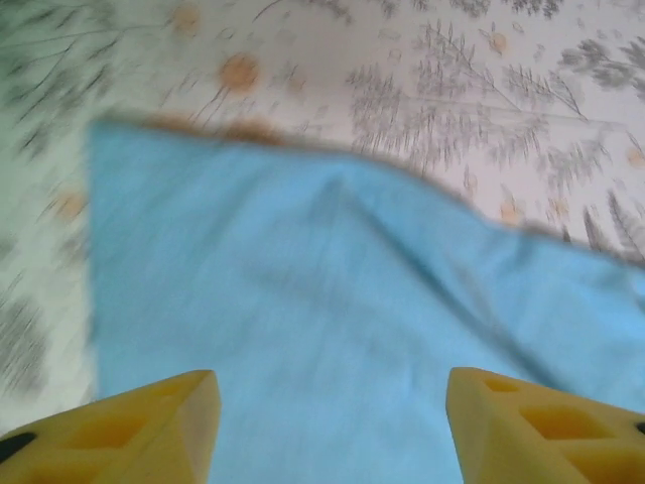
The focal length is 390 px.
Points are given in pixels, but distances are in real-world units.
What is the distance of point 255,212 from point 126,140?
0.07 metres

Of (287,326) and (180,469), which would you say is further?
(287,326)

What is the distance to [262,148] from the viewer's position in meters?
0.20

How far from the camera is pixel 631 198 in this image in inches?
9.15

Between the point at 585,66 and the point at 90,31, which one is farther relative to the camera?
the point at 585,66

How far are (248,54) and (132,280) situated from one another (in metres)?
0.13

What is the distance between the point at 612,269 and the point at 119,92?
290 millimetres

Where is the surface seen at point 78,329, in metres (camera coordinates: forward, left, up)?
(0.191, 0.122, -0.042)

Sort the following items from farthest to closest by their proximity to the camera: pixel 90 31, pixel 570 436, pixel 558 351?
pixel 558 351 > pixel 90 31 > pixel 570 436

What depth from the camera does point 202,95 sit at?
199 mm

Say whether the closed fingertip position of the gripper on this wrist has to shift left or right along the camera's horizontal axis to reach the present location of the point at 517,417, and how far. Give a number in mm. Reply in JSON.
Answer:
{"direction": "right", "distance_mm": 31}

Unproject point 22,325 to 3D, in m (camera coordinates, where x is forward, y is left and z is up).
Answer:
(0.187, 0.146, -0.040)

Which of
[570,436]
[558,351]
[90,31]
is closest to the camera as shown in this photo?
[570,436]

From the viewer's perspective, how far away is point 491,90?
0.724ft

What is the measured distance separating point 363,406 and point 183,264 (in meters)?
0.12

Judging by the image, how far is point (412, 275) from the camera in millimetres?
214

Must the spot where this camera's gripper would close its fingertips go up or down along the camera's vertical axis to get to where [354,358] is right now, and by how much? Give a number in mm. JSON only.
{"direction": "down", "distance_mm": 27}

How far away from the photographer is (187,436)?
0.246 feet

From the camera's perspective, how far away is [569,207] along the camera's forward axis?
0.23 metres

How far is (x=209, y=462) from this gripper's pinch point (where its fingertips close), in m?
0.03

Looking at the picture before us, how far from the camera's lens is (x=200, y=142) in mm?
199

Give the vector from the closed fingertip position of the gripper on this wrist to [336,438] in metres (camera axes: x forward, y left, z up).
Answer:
(0.114, -0.004, -0.070)

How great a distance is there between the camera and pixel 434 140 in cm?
21.6

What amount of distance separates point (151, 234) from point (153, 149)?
4.2 centimetres

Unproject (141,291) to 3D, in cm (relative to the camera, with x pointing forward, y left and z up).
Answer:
(19.5, 9.2, -2.5)

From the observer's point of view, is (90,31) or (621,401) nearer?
(90,31)

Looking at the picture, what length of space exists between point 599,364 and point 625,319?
31mm
